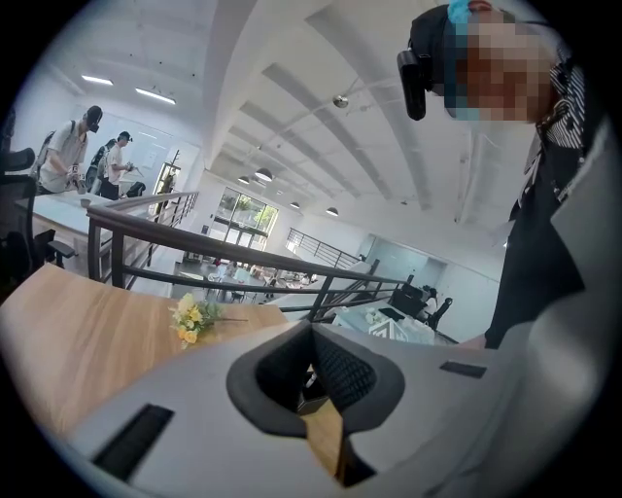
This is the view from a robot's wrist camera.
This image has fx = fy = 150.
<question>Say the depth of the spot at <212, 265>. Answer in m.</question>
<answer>6.30 m</answer>
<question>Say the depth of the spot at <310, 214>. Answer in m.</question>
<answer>6.88 m</answer>
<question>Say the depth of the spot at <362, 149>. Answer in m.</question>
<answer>3.31 m</answer>
